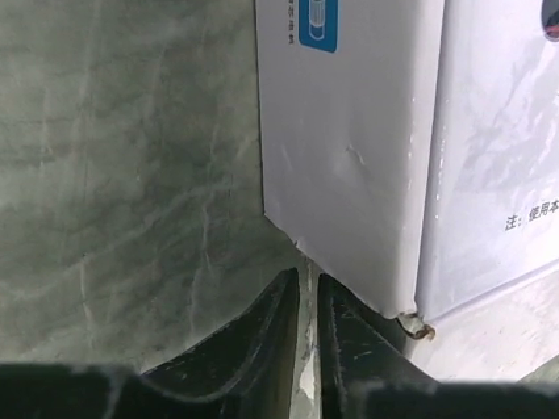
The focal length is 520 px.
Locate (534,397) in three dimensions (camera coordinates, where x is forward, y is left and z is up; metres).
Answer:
(0.031, -0.016, -0.012)

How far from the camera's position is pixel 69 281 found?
0.434 feet

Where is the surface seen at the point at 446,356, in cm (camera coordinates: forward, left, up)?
(12.2, -4.1, -3.6)

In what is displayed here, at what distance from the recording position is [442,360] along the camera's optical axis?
0.122m

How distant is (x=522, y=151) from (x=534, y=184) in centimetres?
1.1

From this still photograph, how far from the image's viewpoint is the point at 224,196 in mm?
145

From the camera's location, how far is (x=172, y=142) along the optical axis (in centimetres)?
13.2

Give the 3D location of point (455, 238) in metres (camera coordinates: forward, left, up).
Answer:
(0.106, -0.037, -0.006)

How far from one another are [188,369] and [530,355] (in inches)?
4.64

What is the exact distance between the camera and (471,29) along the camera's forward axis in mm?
87

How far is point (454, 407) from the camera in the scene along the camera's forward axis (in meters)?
0.031

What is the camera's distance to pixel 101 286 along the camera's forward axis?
13.7cm

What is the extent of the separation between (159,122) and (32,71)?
29 millimetres

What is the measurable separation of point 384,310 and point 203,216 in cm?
5.8

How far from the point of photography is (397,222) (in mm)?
101

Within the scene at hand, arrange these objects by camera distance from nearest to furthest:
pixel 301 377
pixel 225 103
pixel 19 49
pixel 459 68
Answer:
pixel 459 68, pixel 19 49, pixel 225 103, pixel 301 377

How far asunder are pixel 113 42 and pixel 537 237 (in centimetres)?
10.9

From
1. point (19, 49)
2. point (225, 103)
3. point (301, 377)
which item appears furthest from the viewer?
point (301, 377)

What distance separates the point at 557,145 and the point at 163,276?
10.6 cm

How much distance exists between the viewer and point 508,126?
101 millimetres

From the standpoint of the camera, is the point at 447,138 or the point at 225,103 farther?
the point at 225,103

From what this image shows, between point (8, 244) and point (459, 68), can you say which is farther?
point (8, 244)

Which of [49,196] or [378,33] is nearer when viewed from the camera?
[378,33]
